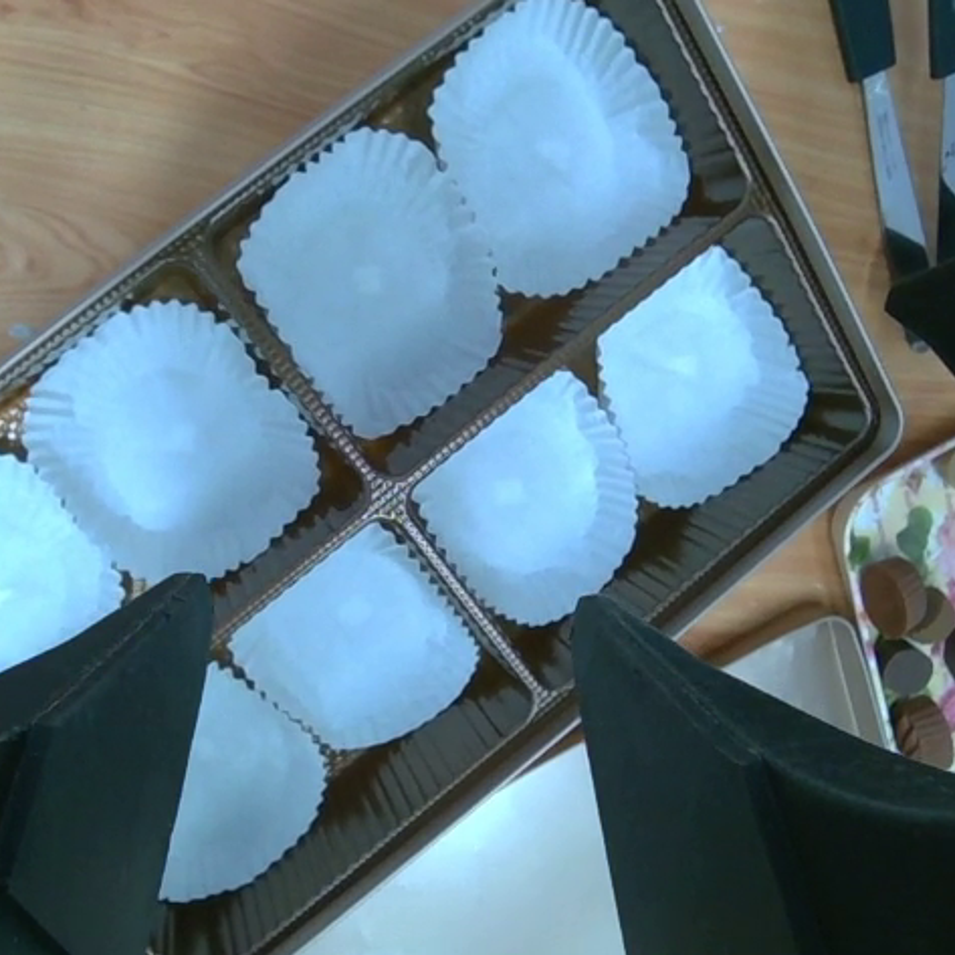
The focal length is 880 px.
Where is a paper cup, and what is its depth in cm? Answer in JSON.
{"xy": [552, 126], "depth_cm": 29.7}
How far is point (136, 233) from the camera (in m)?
0.279
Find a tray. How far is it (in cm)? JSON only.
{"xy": [404, 786], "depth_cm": 31.1}
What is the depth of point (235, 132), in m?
0.279
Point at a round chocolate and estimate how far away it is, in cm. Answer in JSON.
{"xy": [891, 584], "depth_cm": 36.5}
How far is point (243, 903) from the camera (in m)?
0.312
